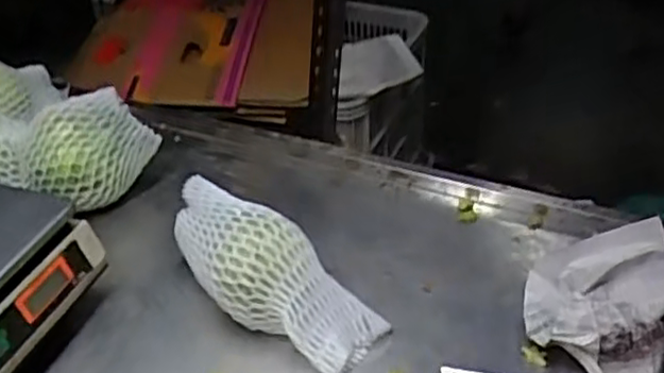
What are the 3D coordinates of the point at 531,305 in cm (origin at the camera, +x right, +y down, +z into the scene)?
(18.8, 11.2, 68.0)

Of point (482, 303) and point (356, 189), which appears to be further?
point (356, 189)

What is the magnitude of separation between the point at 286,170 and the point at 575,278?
1.244ft

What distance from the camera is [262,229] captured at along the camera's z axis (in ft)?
2.116

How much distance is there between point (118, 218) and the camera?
82.5 cm

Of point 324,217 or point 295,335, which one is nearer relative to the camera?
point 295,335

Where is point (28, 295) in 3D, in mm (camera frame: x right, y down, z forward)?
(-258, 93, 605)

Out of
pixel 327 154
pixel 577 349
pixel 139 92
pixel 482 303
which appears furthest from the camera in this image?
pixel 139 92

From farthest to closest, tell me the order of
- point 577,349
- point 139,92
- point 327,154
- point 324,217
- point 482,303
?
point 139,92, point 327,154, point 324,217, point 482,303, point 577,349

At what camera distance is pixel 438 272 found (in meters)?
0.745

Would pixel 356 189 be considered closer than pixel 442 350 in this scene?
No

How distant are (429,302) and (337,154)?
261 mm

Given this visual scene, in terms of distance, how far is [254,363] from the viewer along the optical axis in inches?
25.08

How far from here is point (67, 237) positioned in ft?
2.157

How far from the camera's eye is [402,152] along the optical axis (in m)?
1.584

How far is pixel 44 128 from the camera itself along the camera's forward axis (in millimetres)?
778

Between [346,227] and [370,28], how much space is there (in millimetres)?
995

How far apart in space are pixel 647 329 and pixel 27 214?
554mm

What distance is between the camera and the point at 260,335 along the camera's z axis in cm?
66.7

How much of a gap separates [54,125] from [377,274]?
15.09 inches

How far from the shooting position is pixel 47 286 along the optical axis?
0.625m

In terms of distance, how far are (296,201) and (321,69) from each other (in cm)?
18.4

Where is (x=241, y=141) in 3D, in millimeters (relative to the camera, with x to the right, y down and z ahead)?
(-118, -58, 946)
